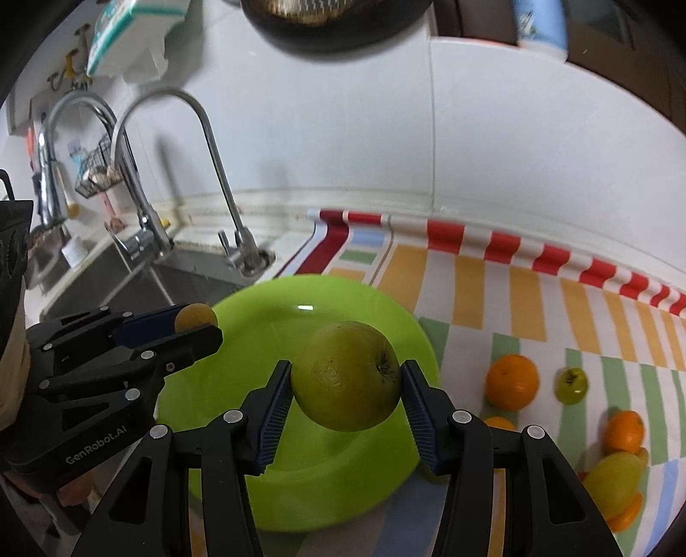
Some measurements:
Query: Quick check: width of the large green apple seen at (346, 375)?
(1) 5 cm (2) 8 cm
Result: 1
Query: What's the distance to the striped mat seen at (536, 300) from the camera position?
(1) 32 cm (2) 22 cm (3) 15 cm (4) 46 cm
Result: 2
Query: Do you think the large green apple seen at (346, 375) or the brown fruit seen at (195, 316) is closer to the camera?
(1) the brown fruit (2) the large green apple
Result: 2
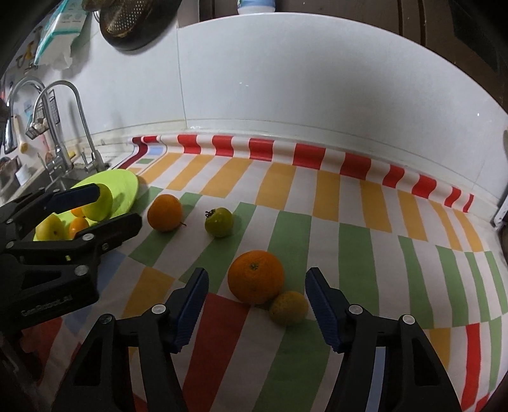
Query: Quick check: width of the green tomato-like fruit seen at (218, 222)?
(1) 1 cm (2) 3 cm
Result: 2
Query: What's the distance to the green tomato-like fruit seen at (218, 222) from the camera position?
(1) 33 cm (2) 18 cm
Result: 2
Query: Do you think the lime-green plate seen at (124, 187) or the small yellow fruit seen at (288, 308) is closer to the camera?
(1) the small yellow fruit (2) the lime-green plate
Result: 1
